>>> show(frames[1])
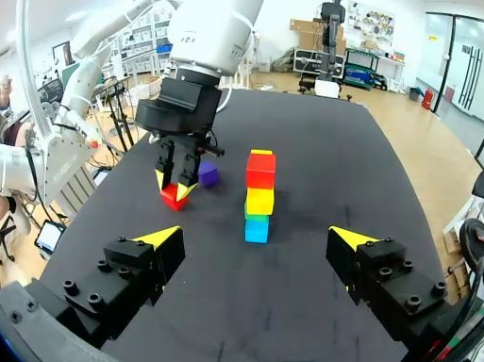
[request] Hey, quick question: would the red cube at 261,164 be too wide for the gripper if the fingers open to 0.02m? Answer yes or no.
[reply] Yes
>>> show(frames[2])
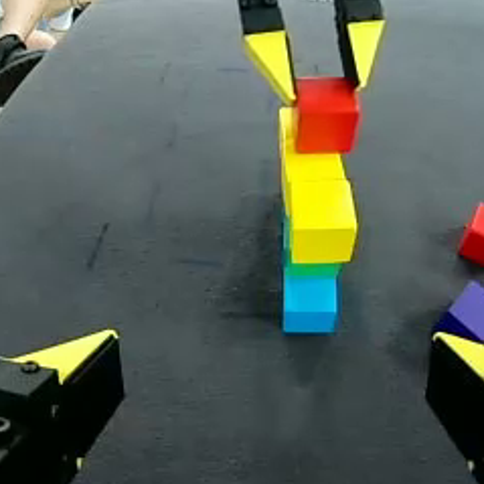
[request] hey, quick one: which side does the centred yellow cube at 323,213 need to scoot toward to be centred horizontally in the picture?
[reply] Left
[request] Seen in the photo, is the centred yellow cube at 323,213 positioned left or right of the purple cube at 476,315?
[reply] Left
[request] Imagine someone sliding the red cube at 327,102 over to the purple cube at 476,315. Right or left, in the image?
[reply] Right
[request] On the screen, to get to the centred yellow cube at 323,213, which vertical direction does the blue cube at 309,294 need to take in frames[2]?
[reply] Up
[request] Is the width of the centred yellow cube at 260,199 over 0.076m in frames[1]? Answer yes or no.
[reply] No
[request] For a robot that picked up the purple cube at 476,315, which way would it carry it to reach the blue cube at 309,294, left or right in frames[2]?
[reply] Left
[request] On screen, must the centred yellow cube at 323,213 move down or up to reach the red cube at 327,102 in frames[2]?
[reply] Up
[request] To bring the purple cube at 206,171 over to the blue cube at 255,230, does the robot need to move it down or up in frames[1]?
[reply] Down
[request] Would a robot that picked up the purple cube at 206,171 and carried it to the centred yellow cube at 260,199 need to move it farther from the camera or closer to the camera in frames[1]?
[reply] Closer
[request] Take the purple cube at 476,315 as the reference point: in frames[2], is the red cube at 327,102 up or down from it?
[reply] Up
